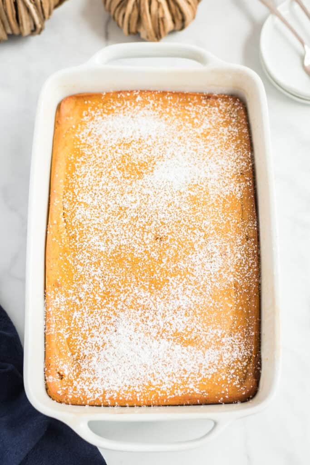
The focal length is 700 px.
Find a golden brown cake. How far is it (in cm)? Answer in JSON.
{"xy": [152, 251], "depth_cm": 69.3}
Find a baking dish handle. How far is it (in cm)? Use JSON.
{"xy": [144, 446], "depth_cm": 64.2}
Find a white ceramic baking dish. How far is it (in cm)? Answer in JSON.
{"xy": [38, 221], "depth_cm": 68.8}
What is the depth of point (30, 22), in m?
0.766
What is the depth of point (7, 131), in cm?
77.9
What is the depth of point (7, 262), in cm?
75.2
